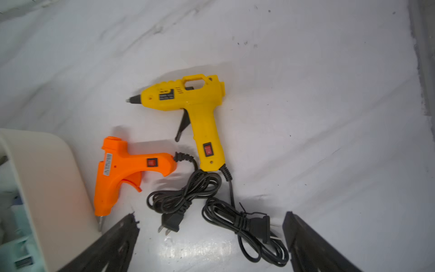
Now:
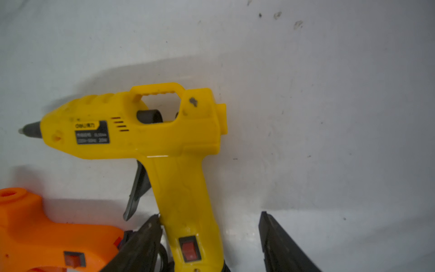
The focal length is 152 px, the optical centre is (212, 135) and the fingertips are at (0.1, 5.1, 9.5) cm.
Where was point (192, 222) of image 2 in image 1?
[209, 135]
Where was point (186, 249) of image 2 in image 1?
[206, 149]
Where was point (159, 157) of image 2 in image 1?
[195, 104]
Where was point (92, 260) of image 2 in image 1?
[161, 161]
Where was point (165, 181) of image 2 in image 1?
[197, 115]
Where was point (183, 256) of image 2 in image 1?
[205, 153]
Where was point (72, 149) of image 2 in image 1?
[156, 104]
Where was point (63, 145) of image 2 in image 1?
[152, 101]
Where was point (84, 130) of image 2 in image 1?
[163, 93]
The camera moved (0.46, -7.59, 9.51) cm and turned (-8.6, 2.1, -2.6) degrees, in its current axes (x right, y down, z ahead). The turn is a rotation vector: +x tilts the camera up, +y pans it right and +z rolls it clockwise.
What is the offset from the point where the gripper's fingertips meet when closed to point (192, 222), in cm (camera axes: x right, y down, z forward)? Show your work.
Match in image 1: (209, 135)
Lens distortion: small
With the camera's turn undone = (209, 135) rotated by (8.6, -2.1, 2.6) degrees = (204, 112)
Disparity in y = 112 - 222 = -110 px
Pixels from centre = 112 - 135 = -23 px
Depth = (focal length · move down - pixels from centre · move ahead) / disparity = (152 · (-7.59) - (-23) · 9.51) / (-110) = (-1153.68 - (-218.73)) / (-110) = -934.95 / (-110) = 8.5 cm
Right of the camera ≈ -1.1 cm
Down from the camera ≈ 4.5 cm
From the fingertips = (right, down, depth) - fingertips = (-1.1, 4.5, 8.5) - (0.1, 5.1, 9.5) = (-1.2, -0.6, -1.0) cm
Is that point where the fingertips would close? yes
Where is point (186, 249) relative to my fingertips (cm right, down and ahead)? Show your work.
Match in image 1: (206, 149)
Lens distortion: small
With the camera's turn undone = (206, 149) rotated by (8.6, -2.1, 2.6) degrees = (200, 126)
Disparity in y = 126 - 249 = -123 px
Pixels from centre = 126 - 135 = -9 px
Depth = (focal length · move down - pixels from centre · move ahead) / disparity = (152 · (-7.59) - (-9) · 9.51) / (-123) = (-1153.68 - (-85.59)) / (-123) = -1068.09 / (-123) = 8.7 cm
Right of the camera ≈ -1.5 cm
Down from the camera ≈ 6.1 cm
From the fingertips = (right, down, depth) - fingertips = (-1.5, 6.1, 8.7) - (0.1, 5.1, 9.5) = (-1.6, 1.0, -0.8) cm
Is that point where the fingertips would close? yes
